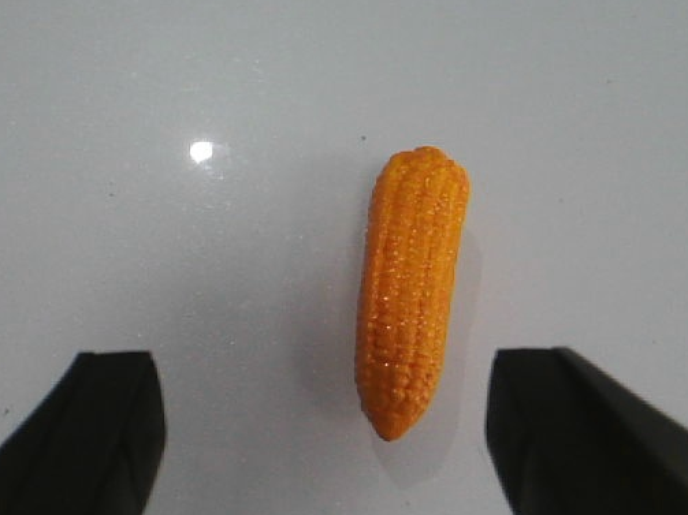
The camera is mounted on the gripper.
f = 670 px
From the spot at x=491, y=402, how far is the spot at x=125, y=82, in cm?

33

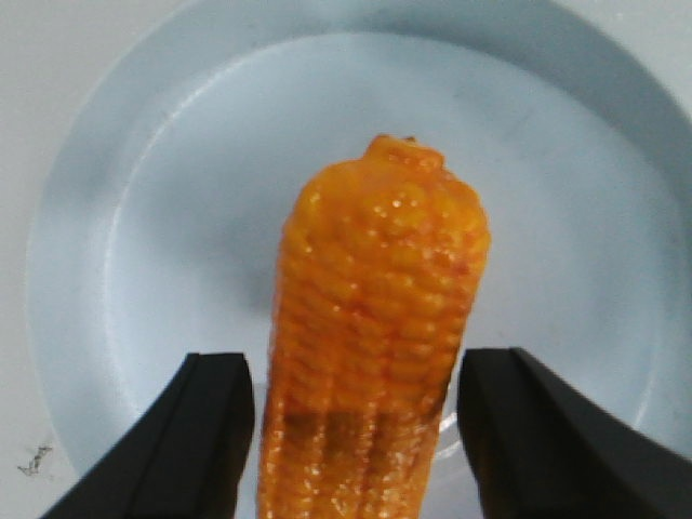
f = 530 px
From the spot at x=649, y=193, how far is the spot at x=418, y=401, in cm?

7

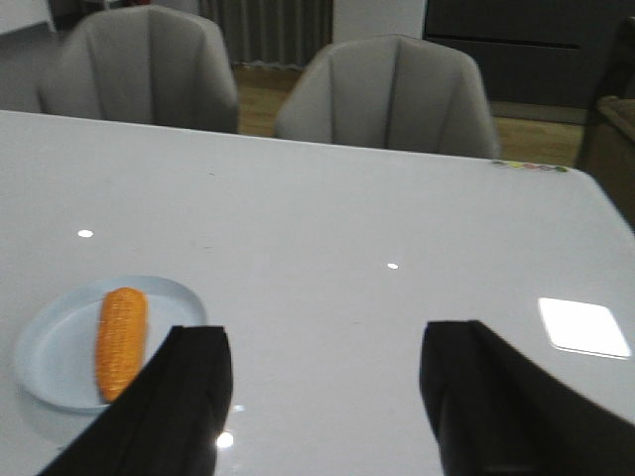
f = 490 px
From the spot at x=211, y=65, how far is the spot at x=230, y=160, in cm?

40

